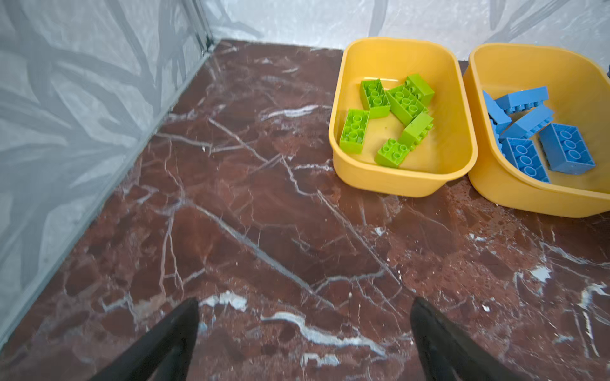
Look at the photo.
Q: On the horizontal interval spanning the centers of the lime green lego near (373,97) and the blue brick near (532,122), which end, left or right, is the lime green lego near (373,97) at?
A: left B: right
A: A
Q: When passing the green brick near (390,155) over to the blue brick near (532,122), does the object travel rightward in the photo?
A: no B: yes
A: B
Q: Approaching the blue lego near (519,152) to sweep it over to the lime green lego near (373,97): come at it from the right or left, in camera terms?
A: left B: right
A: B
